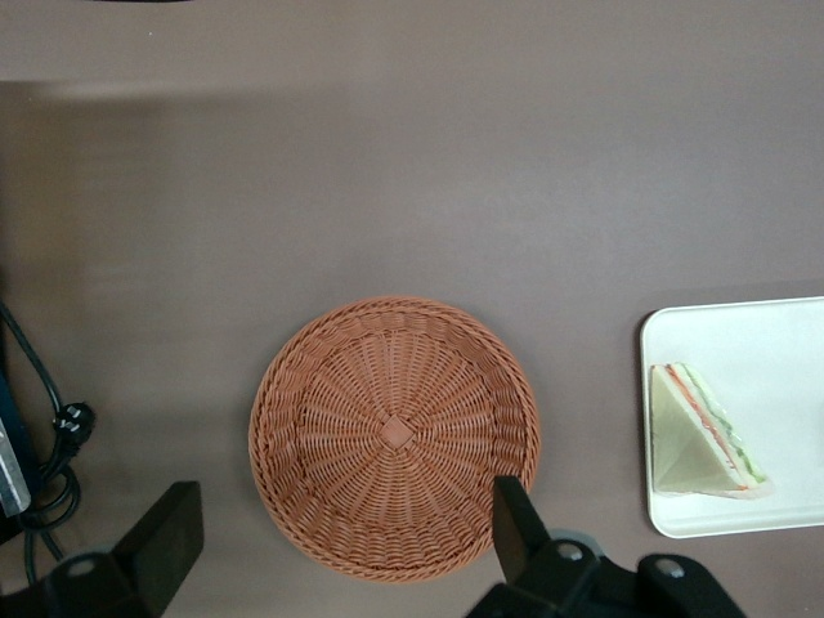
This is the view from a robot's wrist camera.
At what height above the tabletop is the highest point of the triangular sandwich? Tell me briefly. It reaches 91 millimeters.
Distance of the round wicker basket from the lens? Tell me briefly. Roughly 540 millimeters from the viewpoint.
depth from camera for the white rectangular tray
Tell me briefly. Looks like 573 millimeters.
